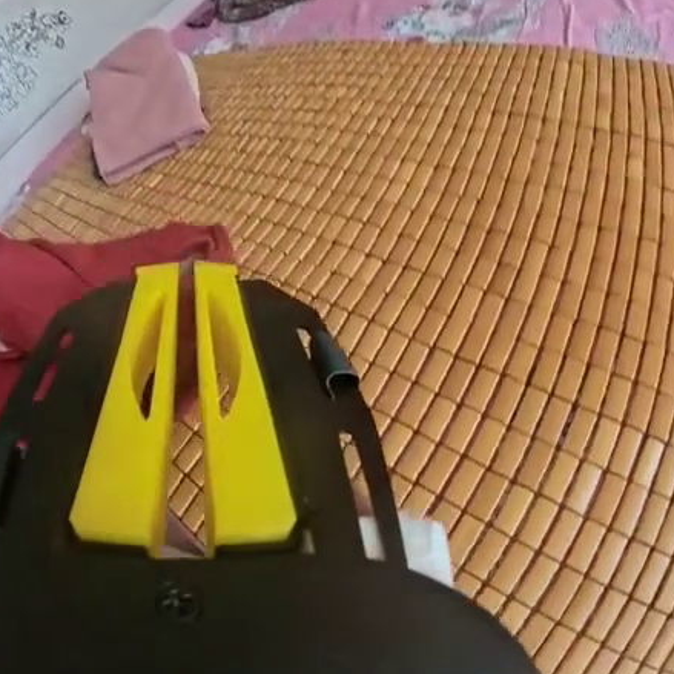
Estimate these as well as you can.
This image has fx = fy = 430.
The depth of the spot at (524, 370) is 15.6 inches.
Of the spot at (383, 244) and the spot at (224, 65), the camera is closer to the spot at (383, 244).
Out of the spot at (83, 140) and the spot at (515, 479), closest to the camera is the spot at (515, 479).
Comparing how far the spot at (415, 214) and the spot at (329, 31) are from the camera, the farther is the spot at (329, 31).
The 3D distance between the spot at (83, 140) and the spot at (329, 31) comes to 27.3 inches.
